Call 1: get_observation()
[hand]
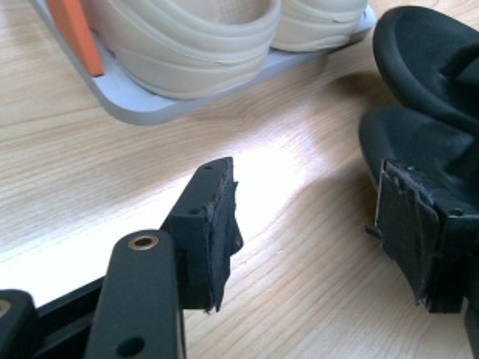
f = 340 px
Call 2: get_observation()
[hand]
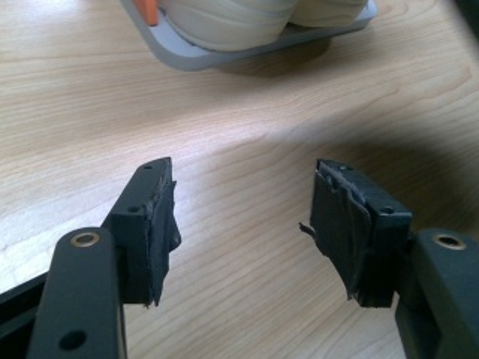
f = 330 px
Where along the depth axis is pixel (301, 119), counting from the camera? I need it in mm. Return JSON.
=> {"result_mm": 239}
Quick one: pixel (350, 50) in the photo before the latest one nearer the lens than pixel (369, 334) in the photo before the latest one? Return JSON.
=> {"result": false}
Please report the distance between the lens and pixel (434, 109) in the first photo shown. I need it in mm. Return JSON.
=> {"result_mm": 193}
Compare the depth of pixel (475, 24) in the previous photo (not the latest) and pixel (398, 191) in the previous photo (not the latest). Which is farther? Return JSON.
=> {"result": "pixel (475, 24) in the previous photo (not the latest)"}
